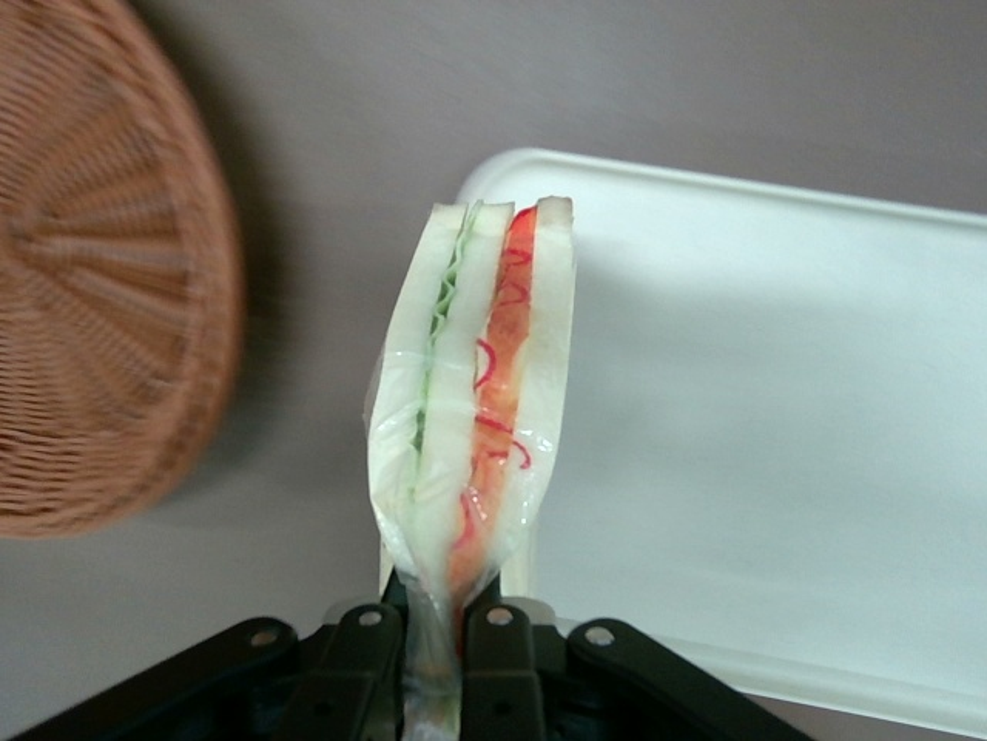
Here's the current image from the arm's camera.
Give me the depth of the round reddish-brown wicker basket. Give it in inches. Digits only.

11.7

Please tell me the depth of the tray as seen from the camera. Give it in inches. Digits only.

12.0

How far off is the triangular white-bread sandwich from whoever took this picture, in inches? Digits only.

5.6

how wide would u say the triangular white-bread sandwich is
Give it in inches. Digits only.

1.8

